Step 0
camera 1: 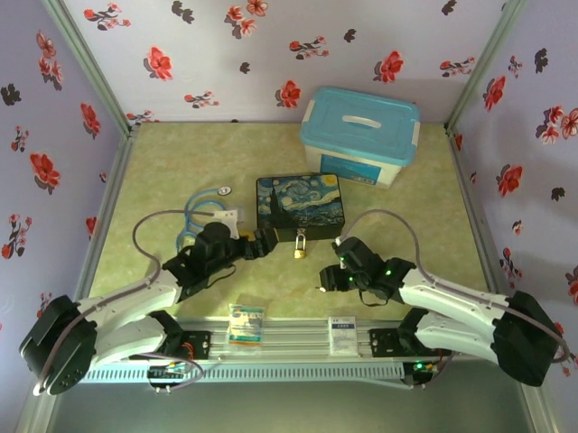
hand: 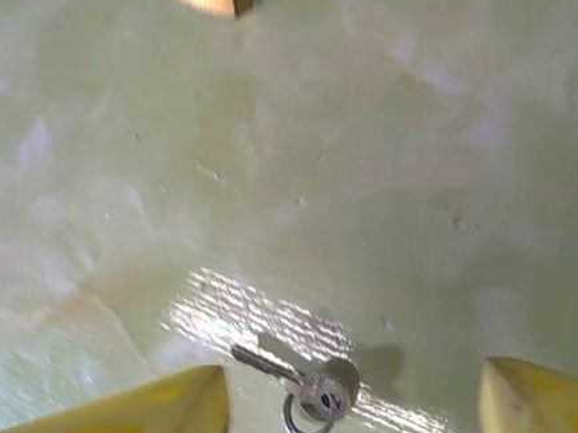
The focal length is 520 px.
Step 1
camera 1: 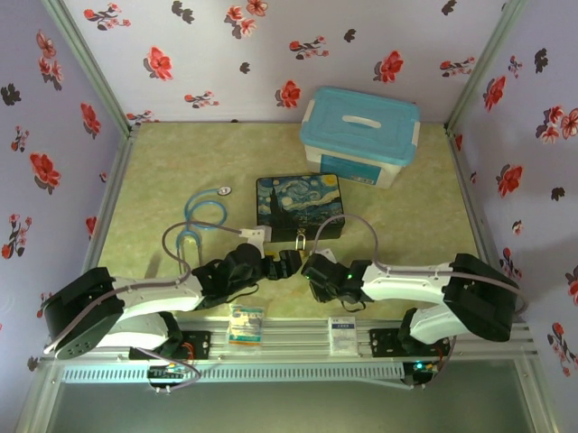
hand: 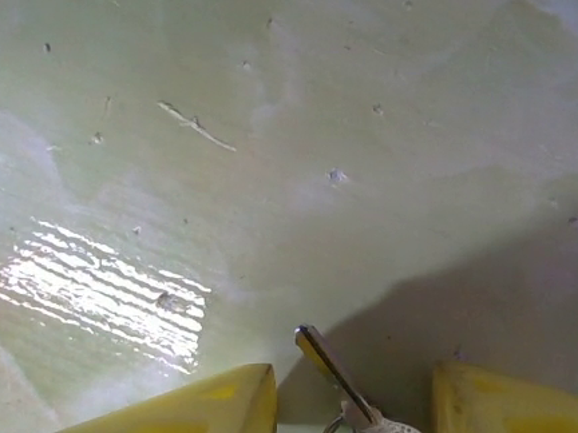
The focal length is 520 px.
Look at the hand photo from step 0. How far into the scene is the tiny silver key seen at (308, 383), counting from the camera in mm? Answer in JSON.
{"answer_mm": 142}
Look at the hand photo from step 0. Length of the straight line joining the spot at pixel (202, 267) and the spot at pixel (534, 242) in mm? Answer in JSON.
{"answer_mm": 91}
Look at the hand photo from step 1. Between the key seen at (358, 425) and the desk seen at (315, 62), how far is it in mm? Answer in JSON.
{"answer_mm": 64}
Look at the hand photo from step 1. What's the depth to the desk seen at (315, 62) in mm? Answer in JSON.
{"answer_mm": 90}
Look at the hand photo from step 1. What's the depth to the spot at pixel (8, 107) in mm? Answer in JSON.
{"answer_mm": 101}
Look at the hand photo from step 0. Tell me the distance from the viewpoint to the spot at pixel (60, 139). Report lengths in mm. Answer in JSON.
{"answer_mm": 178}
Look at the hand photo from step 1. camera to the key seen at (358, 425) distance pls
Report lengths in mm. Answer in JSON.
{"answer_mm": 92}
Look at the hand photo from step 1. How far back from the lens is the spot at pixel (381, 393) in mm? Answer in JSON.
{"answer_mm": 95}
